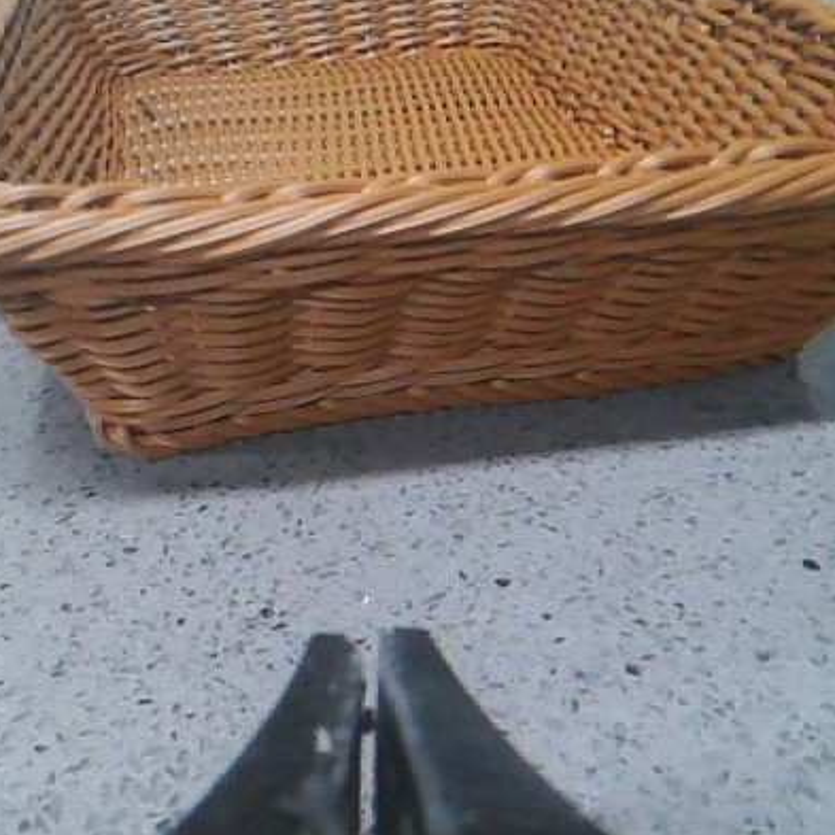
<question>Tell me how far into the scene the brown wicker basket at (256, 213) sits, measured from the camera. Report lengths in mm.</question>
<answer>176 mm</answer>
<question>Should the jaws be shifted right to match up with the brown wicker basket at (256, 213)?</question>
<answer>nope</answer>
